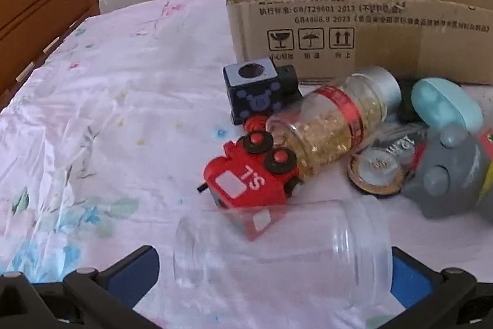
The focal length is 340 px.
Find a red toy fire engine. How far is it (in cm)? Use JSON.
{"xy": [255, 174], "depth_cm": 18.5}
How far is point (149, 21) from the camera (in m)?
0.407
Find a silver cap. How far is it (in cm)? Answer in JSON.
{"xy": [382, 79], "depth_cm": 21.5}
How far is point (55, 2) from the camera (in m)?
0.484
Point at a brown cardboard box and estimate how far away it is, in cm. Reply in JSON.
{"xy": [328, 11], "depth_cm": 23.0}
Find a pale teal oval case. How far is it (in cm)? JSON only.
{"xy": [439, 101], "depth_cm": 21.0}
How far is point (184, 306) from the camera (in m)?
0.164
